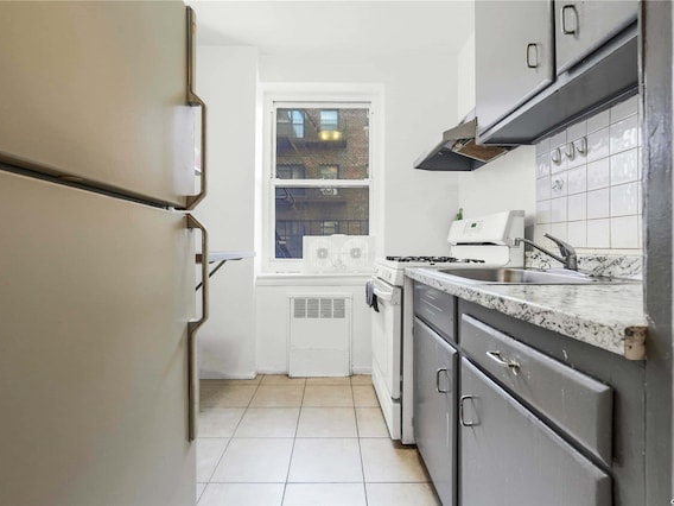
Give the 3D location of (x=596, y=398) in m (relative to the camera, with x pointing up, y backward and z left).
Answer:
(-0.22, -0.52, -0.38)

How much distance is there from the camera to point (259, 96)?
292 cm

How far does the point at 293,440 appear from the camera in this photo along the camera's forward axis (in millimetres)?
1893

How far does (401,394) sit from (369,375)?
3.55 feet

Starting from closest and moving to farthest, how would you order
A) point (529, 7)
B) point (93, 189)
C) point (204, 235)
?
point (93, 189)
point (204, 235)
point (529, 7)

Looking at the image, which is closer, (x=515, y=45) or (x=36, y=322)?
(x=36, y=322)

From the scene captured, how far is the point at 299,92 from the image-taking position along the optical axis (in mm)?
3018

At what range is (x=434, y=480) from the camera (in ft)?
4.50

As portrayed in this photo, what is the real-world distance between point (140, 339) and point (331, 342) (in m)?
2.16

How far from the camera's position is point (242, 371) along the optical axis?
2766mm

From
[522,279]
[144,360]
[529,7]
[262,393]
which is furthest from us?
[262,393]

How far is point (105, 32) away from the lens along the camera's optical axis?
0.62 meters

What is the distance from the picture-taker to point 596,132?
54.3 inches

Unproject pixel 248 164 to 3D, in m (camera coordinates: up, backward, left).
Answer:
(0.70, -2.76, 0.70)

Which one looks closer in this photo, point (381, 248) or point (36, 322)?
point (36, 322)

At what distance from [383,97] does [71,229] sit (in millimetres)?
2752

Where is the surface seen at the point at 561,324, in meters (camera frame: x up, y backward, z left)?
(-0.12, -0.57, -0.36)

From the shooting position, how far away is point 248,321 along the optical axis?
2.75m

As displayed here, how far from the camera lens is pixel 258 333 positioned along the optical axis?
9.41 feet

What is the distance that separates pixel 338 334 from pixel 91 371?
2.30m

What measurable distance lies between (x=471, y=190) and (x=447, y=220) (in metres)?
0.32

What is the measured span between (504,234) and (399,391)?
98cm

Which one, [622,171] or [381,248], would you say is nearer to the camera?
[622,171]
